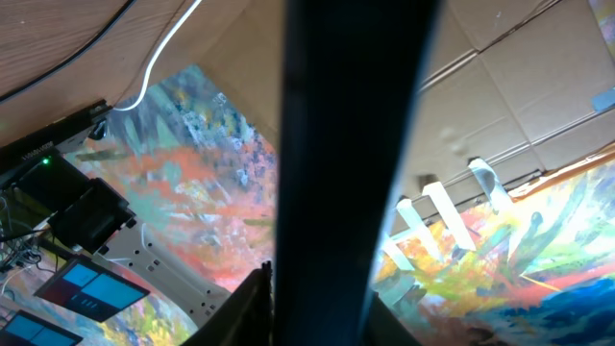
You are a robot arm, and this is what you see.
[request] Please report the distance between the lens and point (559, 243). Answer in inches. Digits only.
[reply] 39.3
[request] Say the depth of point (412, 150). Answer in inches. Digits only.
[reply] 36.4
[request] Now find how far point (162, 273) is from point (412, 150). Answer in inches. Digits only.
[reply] 29.2
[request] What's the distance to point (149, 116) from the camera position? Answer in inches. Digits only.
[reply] 40.1
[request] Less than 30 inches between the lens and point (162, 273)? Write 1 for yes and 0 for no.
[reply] 1
